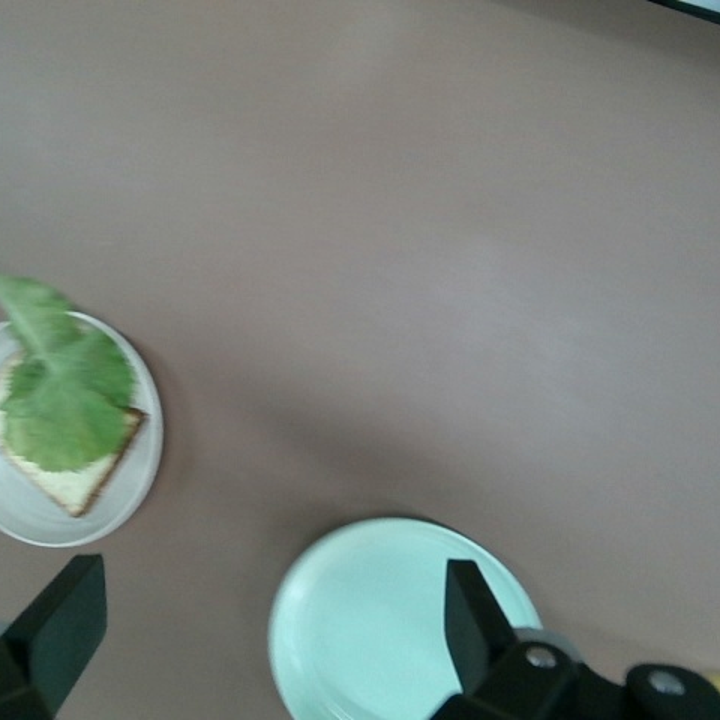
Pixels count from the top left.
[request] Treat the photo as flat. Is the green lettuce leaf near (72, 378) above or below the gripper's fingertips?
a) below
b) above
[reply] b)
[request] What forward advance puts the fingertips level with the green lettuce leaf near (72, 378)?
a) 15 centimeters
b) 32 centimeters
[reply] b)
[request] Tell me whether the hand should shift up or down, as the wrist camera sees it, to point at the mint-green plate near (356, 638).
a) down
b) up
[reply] a)
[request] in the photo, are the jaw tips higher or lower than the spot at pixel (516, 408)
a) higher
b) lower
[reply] b)
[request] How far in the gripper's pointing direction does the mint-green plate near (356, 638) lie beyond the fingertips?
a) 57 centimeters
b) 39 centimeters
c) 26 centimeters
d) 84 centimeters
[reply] c)
